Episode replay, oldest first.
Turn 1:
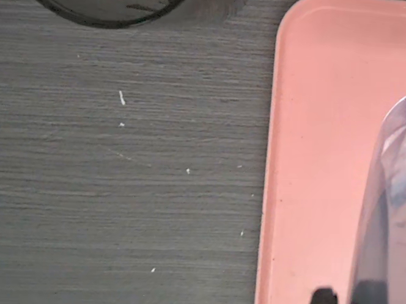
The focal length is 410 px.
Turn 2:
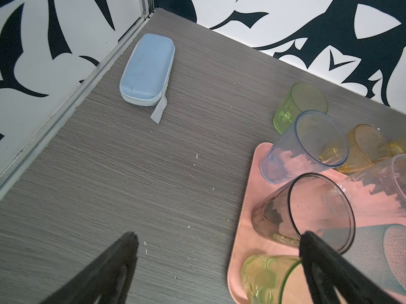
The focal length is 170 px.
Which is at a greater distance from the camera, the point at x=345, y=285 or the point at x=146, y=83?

the point at x=146, y=83

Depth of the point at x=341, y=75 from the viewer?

0.502 m

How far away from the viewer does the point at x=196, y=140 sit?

0.353 m

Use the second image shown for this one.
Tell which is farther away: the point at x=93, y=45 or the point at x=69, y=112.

the point at x=93, y=45

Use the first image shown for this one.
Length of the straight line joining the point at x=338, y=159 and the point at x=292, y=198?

0.043 m

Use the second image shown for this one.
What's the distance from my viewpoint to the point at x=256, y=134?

0.380 m

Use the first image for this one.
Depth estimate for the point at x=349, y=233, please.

0.299 m

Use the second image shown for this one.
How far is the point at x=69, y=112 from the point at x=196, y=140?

0.245 m

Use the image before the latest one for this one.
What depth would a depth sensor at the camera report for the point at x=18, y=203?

0.364 m

